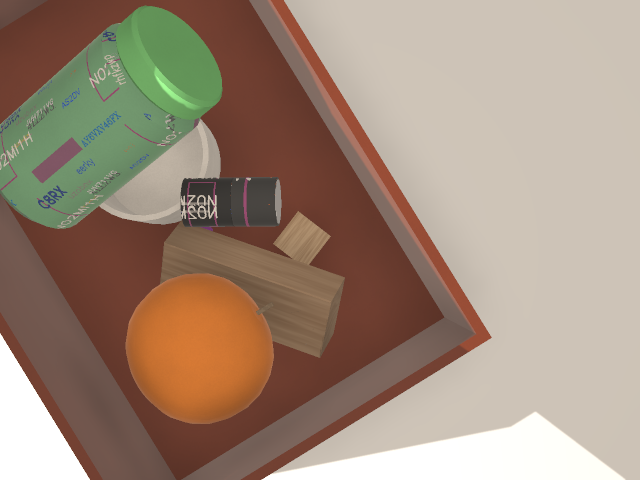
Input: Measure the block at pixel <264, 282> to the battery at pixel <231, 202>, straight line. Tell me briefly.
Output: The distance from the block at pixel <264, 282> to the battery at pixel <231, 202> is 0.073 meters.
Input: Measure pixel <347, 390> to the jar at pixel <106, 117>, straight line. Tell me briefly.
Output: The distance from pixel <347, 390> to the jar at pixel <106, 117> is 0.212 meters.
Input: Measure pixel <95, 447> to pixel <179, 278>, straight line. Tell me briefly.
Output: The distance from pixel <95, 447> to pixel <179, 278> is 0.109 meters.
